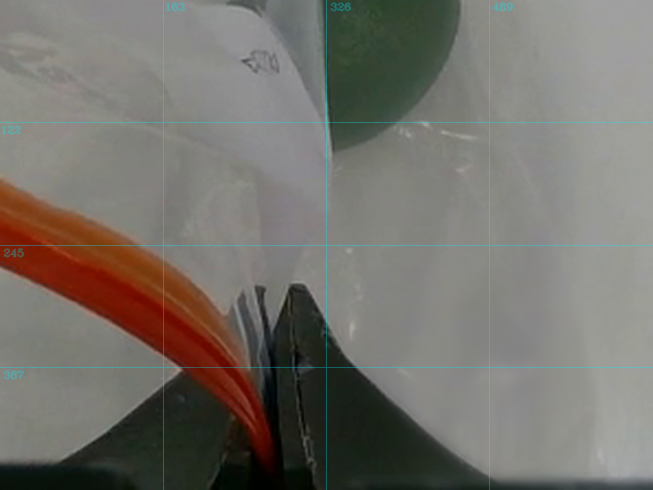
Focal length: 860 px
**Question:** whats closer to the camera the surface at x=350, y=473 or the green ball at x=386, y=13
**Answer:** surface at x=350, y=473

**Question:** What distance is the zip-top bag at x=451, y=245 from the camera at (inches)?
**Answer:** 11.4

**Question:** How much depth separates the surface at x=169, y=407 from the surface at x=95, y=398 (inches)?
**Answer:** 7.2

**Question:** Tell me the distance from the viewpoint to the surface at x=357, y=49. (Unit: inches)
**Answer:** 11.3

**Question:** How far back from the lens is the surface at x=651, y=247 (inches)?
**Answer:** 11.4

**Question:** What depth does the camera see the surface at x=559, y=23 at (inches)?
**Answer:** 11.9

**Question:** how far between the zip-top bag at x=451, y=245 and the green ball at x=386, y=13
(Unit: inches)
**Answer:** 3.2

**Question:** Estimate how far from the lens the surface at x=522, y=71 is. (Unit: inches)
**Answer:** 11.8

